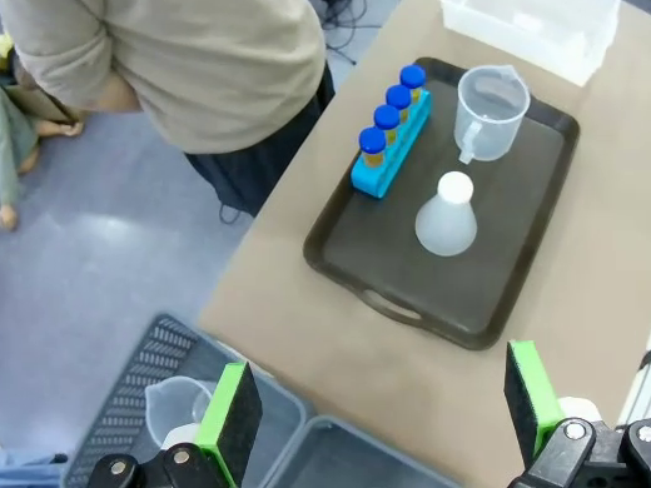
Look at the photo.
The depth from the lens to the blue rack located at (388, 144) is sixty-one centimetres.
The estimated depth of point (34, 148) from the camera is two hundred centimetres.
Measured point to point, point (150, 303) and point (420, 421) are one hundred thirty-seven centimetres apart.
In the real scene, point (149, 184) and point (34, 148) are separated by eighty-two centimetres, point to point.
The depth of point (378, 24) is one hundred eighty-eight centimetres.
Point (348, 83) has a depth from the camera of seventy-two centimetres.
